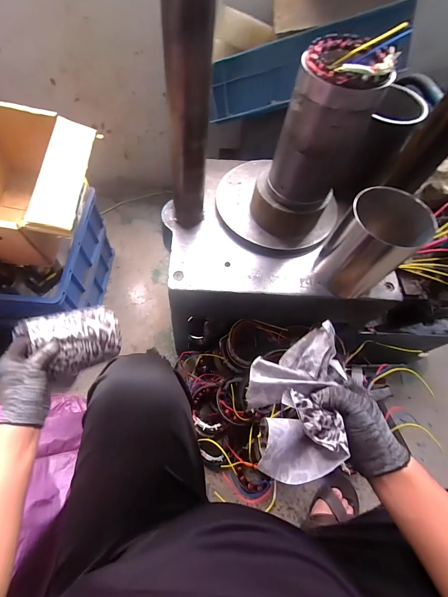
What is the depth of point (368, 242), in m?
0.45
